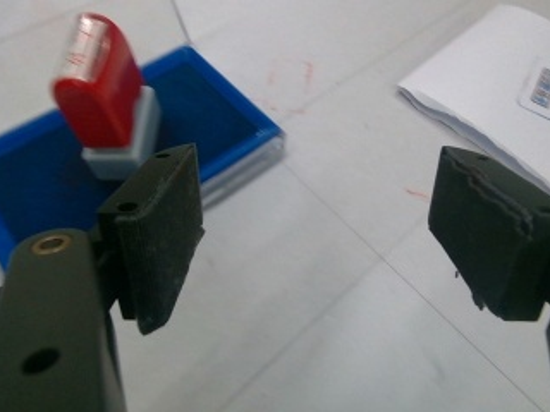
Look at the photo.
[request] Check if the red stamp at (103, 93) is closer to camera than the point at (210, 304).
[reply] yes
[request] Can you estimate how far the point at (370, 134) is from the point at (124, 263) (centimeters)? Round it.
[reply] 16cm
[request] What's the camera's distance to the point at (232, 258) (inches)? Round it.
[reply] 7in
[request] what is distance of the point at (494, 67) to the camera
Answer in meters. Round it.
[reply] 0.22m
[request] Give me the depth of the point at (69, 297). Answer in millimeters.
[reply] 63mm
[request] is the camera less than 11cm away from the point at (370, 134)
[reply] no
